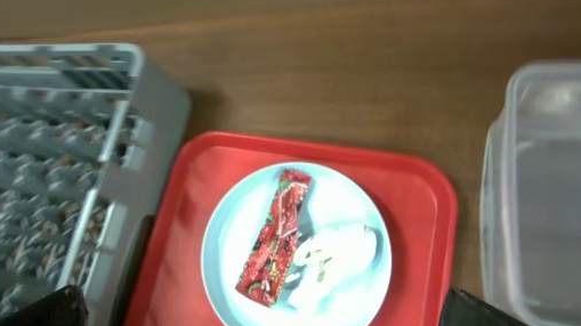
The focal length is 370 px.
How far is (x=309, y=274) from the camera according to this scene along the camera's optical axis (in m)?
0.355

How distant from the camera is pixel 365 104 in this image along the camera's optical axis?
41.4 cm

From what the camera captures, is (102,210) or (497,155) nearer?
(497,155)

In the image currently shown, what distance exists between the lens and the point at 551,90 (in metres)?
0.275

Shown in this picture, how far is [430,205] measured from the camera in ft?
1.191

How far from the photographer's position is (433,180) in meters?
0.362

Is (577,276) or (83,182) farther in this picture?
(83,182)

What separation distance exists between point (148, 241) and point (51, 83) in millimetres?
262

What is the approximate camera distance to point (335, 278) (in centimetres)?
34.8

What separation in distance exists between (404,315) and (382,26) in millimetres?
314

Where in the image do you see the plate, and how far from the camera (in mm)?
[242, 295], 358 mm

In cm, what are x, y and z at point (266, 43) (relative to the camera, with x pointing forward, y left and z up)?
(47.2, 3.1, 15.1)

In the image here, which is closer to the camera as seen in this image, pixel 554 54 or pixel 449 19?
pixel 554 54

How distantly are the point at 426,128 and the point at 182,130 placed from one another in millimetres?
278

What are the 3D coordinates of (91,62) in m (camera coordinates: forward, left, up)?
(0.420, 0.234, 0.119)

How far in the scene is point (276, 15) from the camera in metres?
0.484

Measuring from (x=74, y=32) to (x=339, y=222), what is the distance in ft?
1.707

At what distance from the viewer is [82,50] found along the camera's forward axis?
15.92 inches
